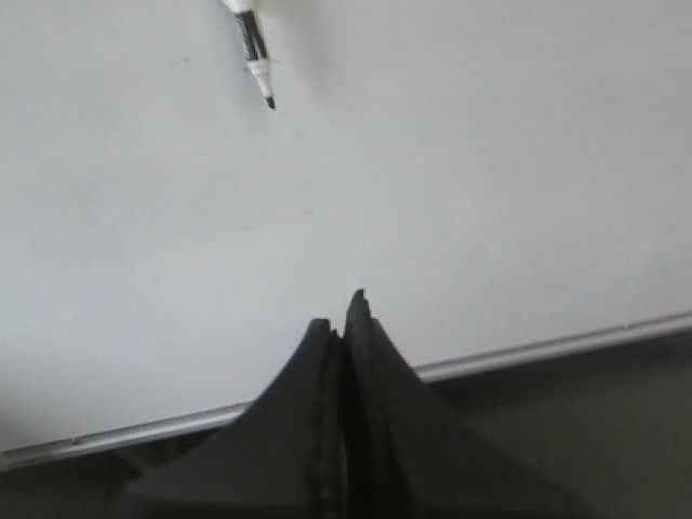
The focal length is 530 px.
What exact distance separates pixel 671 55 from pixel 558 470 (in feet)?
3.087

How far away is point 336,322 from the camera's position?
437 millimetres

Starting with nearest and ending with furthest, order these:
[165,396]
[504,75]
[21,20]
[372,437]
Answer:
[372,437], [21,20], [504,75], [165,396]

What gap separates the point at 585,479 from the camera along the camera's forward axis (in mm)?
1068

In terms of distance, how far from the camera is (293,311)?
42.8 cm

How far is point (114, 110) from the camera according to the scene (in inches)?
13.95

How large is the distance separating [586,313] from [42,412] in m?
0.462

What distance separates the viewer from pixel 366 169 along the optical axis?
39.1 centimetres

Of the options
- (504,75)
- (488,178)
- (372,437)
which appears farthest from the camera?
(488,178)

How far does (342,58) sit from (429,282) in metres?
0.189

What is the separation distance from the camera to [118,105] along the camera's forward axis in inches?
13.91

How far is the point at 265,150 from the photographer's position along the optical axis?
0.377 metres

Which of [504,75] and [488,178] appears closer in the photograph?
[504,75]

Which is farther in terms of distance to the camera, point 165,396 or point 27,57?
point 165,396

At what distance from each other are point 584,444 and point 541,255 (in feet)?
2.810

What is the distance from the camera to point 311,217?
15.74 inches

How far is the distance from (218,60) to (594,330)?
38.5 centimetres

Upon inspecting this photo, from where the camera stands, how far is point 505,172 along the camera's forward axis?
406mm

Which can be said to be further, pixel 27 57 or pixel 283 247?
pixel 283 247

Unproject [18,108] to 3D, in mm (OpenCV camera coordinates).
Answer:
(-212, -82, 346)

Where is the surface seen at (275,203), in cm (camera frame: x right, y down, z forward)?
(-5.3, -2.3, 39.2)

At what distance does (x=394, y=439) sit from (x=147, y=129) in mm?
338

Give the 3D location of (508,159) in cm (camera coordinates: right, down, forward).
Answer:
(12.2, -5.7, 40.2)
